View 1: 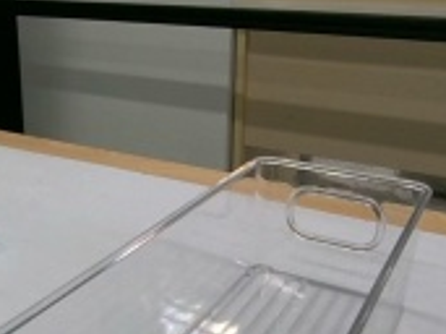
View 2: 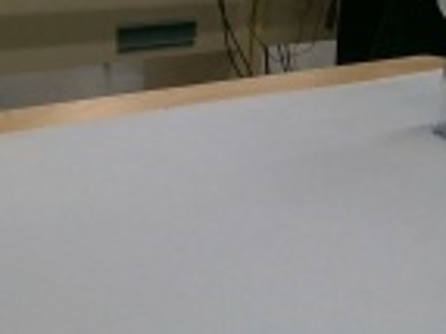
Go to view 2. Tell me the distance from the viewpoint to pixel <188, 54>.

About 1.70m.

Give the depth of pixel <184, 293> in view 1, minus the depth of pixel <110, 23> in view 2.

-1.28m.

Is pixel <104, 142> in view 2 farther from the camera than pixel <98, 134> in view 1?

No.

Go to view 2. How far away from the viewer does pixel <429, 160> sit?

About 0.44m.

